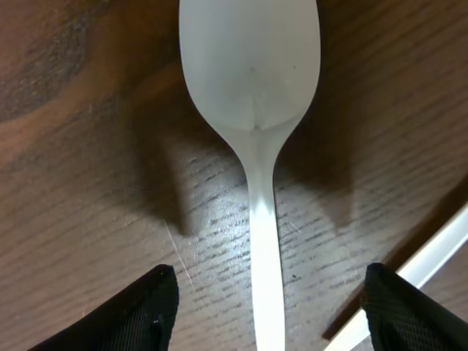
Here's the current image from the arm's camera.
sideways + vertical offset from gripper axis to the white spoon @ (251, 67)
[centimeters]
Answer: 0.4 to the left, then 6.1 up
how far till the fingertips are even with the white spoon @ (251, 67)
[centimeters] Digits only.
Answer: 2.2
